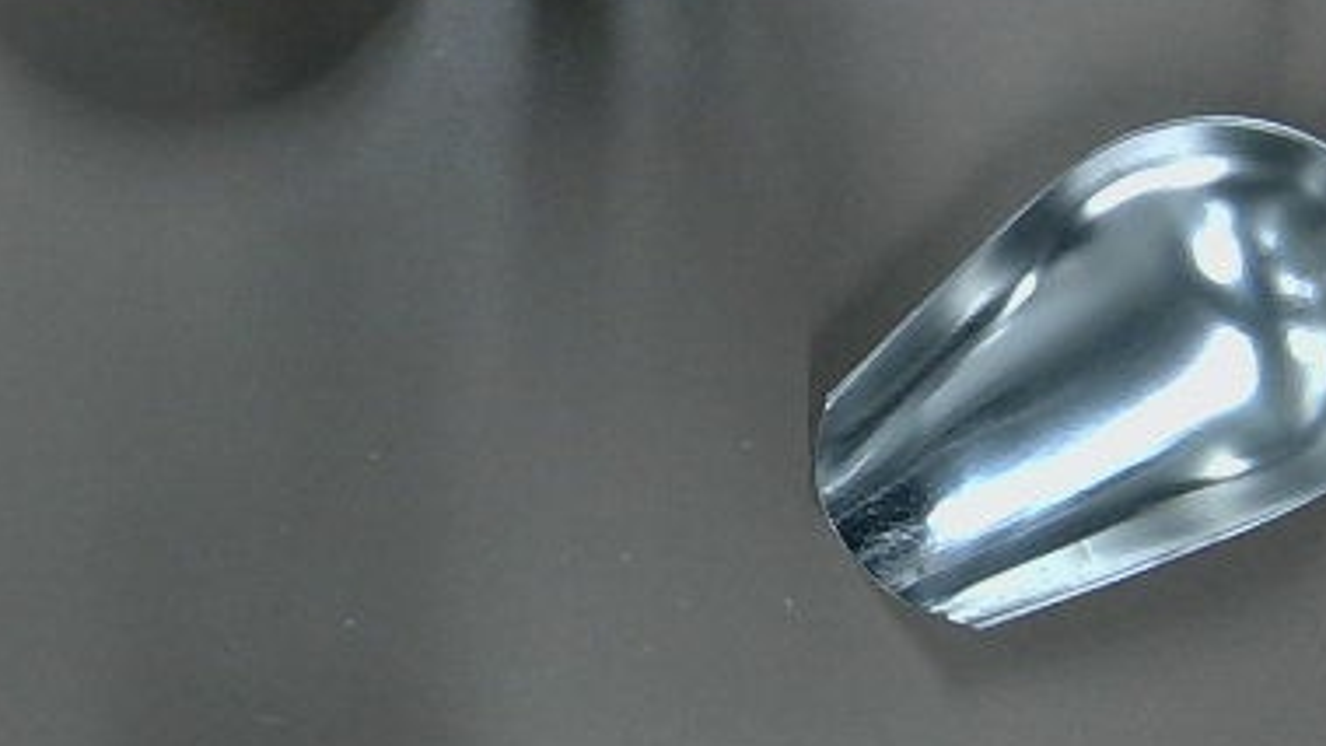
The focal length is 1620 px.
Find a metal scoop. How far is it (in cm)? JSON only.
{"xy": [1128, 373], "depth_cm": 39.8}
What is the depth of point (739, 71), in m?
0.440
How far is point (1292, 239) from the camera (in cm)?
39.1
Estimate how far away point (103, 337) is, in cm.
43.9
